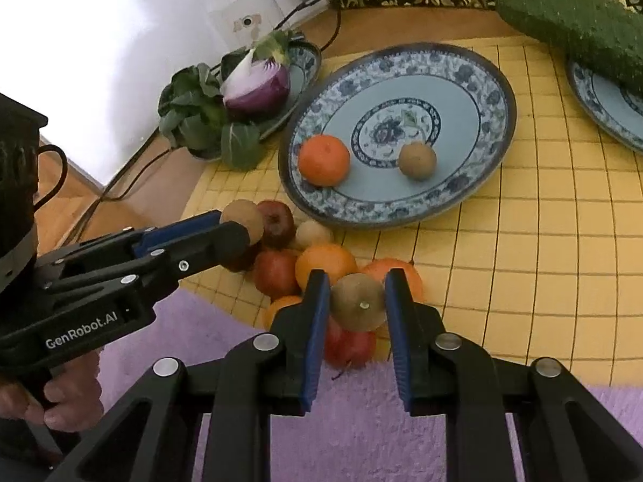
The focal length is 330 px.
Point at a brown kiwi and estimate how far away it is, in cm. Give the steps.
Position in the image: (416, 161)
Opposite edges: (397, 156), (436, 166)
Size in pixels = sqrt((436 - 397)^2 + (166 - 156)^2) = 40 px
True size ≈ 2.5 cm
Depth = focal length * true size / size in pixels = 330 * 2.5 / 40 = 20.6 cm
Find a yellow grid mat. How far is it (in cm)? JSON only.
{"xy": [573, 241], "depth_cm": 15.3}
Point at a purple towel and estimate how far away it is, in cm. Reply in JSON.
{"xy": [358, 424], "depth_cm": 13.7}
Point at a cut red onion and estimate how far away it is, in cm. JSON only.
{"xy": [259, 82], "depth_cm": 26.6}
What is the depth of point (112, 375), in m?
0.216
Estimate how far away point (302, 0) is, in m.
0.385
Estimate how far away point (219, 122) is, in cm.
29.6
